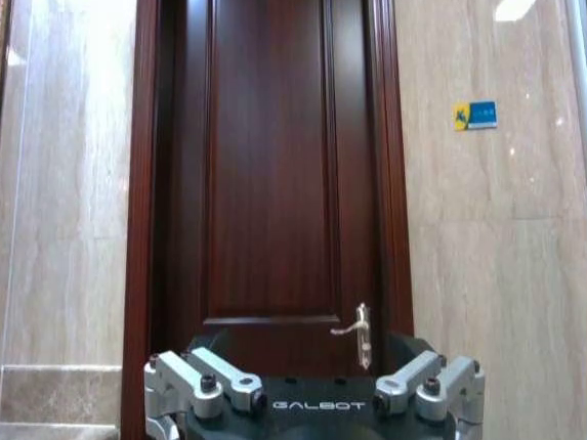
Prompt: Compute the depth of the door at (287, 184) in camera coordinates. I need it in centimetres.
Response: 108.8 centimetres

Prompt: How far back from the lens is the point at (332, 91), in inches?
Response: 43.8 inches

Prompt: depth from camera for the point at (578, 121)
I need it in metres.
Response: 0.956 metres

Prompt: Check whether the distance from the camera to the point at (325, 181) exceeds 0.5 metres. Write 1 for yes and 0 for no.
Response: 1

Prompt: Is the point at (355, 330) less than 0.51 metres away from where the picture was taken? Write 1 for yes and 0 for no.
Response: 0

